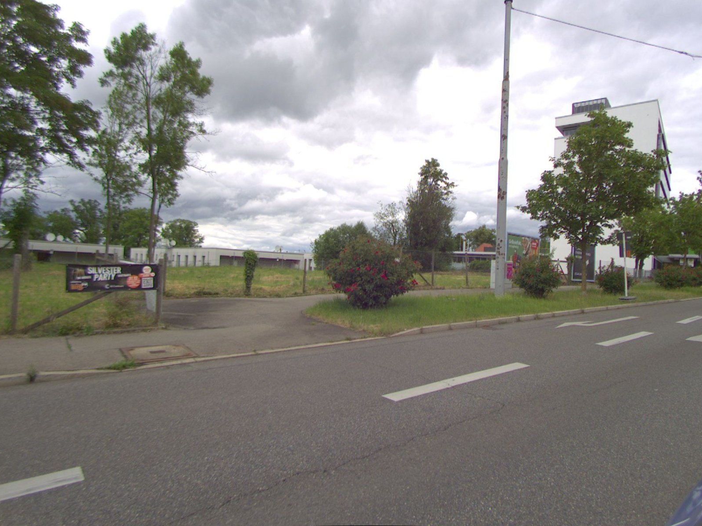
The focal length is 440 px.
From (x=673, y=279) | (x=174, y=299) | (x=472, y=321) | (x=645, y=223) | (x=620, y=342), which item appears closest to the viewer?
(x=620, y=342)

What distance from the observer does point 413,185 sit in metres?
54.5

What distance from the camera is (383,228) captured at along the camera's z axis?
182ft

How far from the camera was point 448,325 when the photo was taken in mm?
10193

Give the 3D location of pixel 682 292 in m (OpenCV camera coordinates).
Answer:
(19.69, 1.67, 25.03)

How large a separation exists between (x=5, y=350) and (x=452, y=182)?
191 ft

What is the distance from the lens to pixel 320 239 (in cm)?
4862

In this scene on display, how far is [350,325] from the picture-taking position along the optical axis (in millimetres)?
9932

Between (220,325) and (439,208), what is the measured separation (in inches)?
2026

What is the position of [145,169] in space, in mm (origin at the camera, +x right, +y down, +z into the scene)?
(-12207, -5339, 26387)

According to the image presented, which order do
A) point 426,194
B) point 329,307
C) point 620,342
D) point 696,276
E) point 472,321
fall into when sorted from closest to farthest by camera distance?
point 620,342
point 472,321
point 329,307
point 696,276
point 426,194

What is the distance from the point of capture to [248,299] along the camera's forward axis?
14.5 meters

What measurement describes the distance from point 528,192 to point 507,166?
6.94 m

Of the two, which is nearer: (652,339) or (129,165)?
(652,339)

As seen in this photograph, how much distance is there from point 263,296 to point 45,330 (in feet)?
26.7

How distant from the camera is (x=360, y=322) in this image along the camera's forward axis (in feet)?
32.5

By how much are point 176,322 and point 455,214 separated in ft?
172

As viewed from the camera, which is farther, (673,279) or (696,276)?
(696,276)

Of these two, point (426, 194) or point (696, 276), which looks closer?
point (696, 276)

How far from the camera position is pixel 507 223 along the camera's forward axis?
16291 mm

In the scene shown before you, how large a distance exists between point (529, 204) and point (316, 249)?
3306cm

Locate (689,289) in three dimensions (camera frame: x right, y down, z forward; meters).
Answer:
(20.89, 1.57, 25.94)

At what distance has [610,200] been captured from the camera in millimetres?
18959
